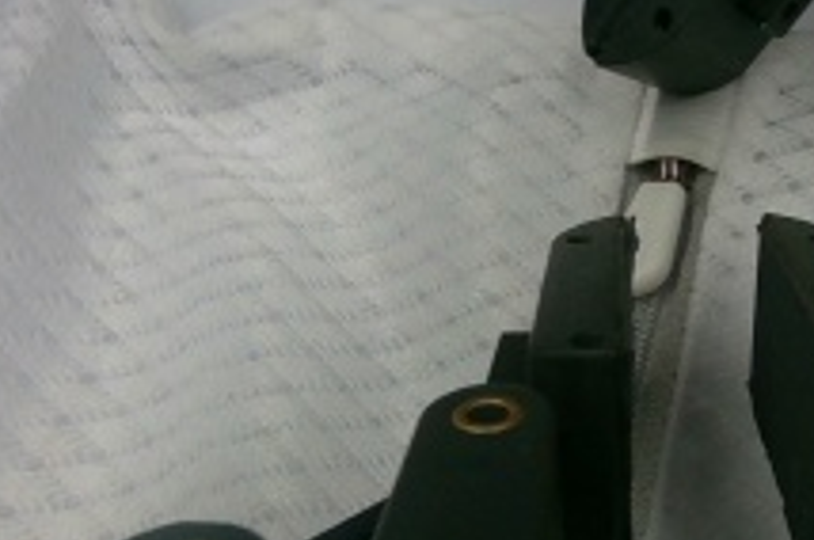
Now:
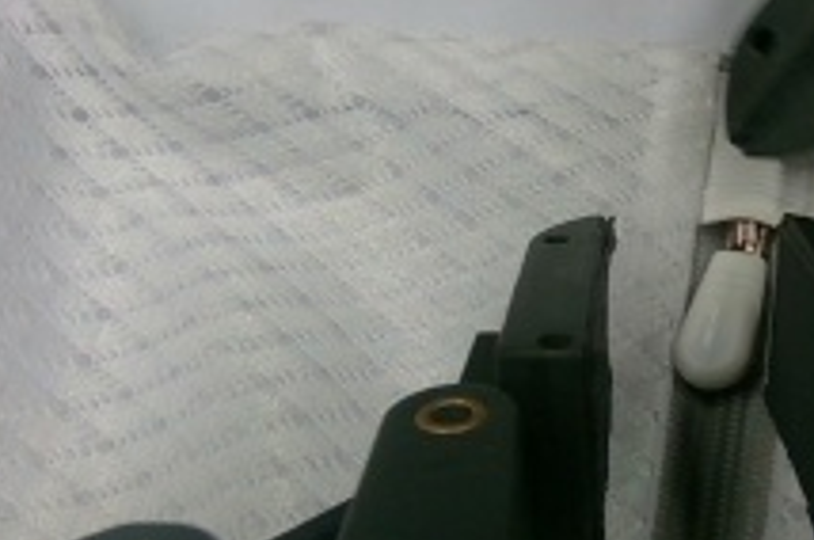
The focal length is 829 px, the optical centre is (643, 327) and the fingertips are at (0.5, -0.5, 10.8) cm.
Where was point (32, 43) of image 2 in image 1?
[86, 11]
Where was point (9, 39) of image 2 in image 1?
[68, 5]
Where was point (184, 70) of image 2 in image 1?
[209, 43]
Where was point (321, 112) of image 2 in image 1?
[324, 78]
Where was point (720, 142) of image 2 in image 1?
[648, 94]
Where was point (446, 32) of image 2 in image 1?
[429, 2]
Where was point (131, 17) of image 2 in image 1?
out of view
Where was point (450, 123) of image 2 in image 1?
[434, 88]
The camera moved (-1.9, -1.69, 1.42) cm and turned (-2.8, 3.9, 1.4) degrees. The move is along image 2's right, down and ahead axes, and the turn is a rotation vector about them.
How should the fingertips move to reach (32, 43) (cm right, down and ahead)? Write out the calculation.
In image 1: (86, 11)
Lens distortion: small
With the camera's turn undone = (86, 11) rotated by (2.8, -3.9, -1.4) degrees = (-22, -39)
Parallax in y = -39 - 43 = -82 px
Pixels from centre = -39 - 327 = -366 px
Depth = (focal length × move down - pixels from centre × move ahead) / parallax = (829 × (-1.69) - (-366) × 1.42) / (-82) = (-1401.01 - (-519.72)) / (-82) = -881.29 / (-82) = 10.7 cm
Right of the camera = (x - centre x) × depth / focal length = (32 - 643) × 10.7 / 829 = -7.9 cm
Down from the camera = (y - centre y) × depth / focal length = (43 - 327) × 10.7 / 829 = -3.7 cm
Offset = (right, down, depth) - fingertips = (-7.9, -3.7, 10.7) - (0.5, -0.5, 10.8) = (-8.4, -3.2, -0.1) cm
Between the fingers? no
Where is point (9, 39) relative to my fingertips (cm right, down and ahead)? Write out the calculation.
In image 1: (68, 5)
Lens distortion: small
With the camera's turn undone = (68, 5) rotated by (2.8, -3.9, -1.4) degrees = (-42, -45)
Parallax in y = -45 - 39 = -84 px
Pixels from centre = -45 - 327 = -372 px
Depth = (focal length × move down - pixels from centre × move ahead) / parallax = (829 × (-1.69) - (-372) × 1.42) / (-84) = (-1401.01 - (-528.24)) / (-84) = -872.77 / (-84) = 10.4 cm
Right of the camera ≈ -8.1 cm
Down from the camera ≈ -3.7 cm
Offset = (right, down, depth) - fingertips = (-8.1, -3.7, 10.4) - (0.5, -0.5, 10.8) = (-8.6, -3.2, -0.4) cm
Between the fingers? no
